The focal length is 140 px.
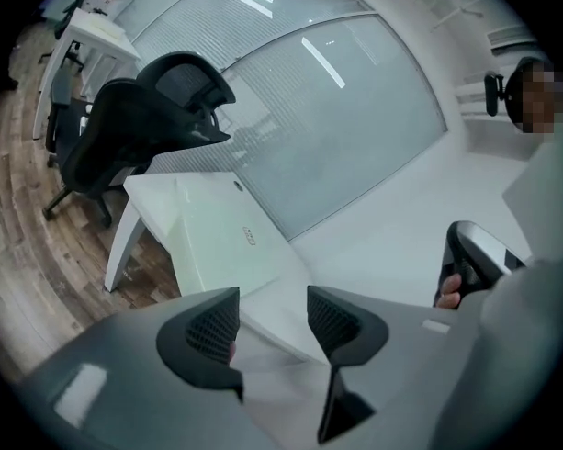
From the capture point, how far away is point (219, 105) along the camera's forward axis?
1.251 ft

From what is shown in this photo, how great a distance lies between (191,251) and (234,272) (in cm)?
8.2

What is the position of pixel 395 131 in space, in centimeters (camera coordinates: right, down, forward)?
(70.5, -56.9, 61.1)

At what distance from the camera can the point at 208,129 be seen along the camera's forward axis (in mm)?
294

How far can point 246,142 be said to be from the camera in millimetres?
657

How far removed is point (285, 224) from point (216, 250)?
654 mm

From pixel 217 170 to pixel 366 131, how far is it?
88.3cm

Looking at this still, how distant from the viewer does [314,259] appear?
934mm

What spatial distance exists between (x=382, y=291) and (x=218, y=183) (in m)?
0.886

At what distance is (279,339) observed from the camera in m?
0.271

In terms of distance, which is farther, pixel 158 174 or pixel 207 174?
pixel 207 174

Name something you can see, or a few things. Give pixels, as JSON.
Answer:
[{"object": "folder", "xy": [227, 235]}]

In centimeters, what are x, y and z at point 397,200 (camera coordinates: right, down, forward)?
(77.8, -15.9, 76.9)

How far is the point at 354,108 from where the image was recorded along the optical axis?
0.574 metres

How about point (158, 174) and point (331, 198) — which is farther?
point (331, 198)

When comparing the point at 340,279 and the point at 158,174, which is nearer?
the point at 158,174

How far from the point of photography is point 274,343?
273mm

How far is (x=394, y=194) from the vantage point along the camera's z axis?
75.5 centimetres
